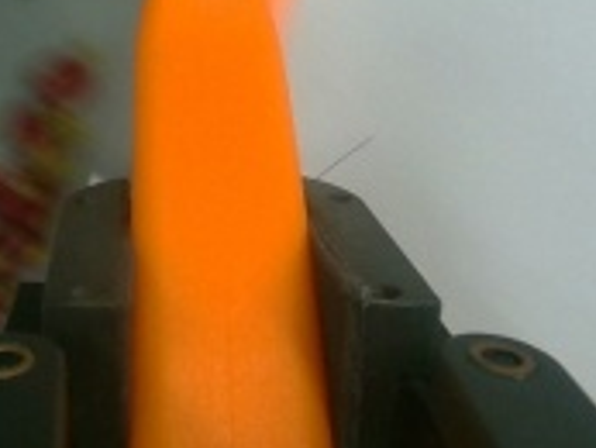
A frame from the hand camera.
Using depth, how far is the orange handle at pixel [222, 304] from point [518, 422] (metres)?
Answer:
0.033 metres
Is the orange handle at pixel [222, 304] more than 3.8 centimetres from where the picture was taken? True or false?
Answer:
true
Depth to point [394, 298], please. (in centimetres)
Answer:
8.1 centimetres
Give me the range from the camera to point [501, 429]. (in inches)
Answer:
2.6 inches
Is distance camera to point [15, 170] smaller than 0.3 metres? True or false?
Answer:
true
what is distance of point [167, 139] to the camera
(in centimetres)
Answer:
9.8 centimetres
